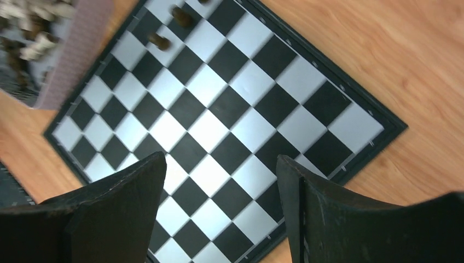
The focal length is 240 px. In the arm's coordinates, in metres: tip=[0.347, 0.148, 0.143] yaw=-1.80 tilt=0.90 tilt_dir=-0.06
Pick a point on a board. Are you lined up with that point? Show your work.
Board: pixel (229, 101)
Where the gripper would land if lowered vertically: (246, 147)
Error right in the picture ~ -0.018 m
Error up in the picture ~ 0.050 m
Picture right, in the arm's axes = (cos(yaw), sin(yaw)) = (cos(-1.80), sin(-1.80)) = (-0.227, -0.974)
Picture up, in the arm's axes = (-sin(yaw), cos(yaw)) = (0.974, -0.227)
Move = error right * picture right + error up * picture up = -0.018 * (-0.227, -0.974) + 0.050 * (0.974, -0.227) = (0.053, 0.006) m
Goal = tip + move = (0.347, 0.148) + (0.053, 0.006) = (0.400, 0.154) m
Distance to move = sqrt(0.053**2 + 0.006**2) = 0.053 m
Lined up (within 0.02 m)? 0.053 >= 0.02, so no
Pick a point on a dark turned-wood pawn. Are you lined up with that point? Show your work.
Dark turned-wood pawn: pixel (161, 42)
Where the gripper would land if lowered vertically: (246, 147)
Error right in the picture ~ -0.092 m
Error up in the picture ~ 0.117 m
Picture right, in the arm's axes = (cos(yaw), sin(yaw)) = (cos(-1.80), sin(-1.80)) = (-0.227, -0.974)
Picture up, in the arm's axes = (-sin(yaw), cos(yaw)) = (0.974, -0.227)
Move = error right * picture right + error up * picture up = -0.092 * (-0.227, -0.974) + 0.117 * (0.974, -0.227) = (0.135, 0.063) m
Goal = tip + move = (0.347, 0.148) + (0.135, 0.063) = (0.482, 0.211) m
Distance to move = sqrt(0.135**2 + 0.063**2) = 0.149 m
Lined up (within 0.02 m)? 0.149 >= 0.02, so no
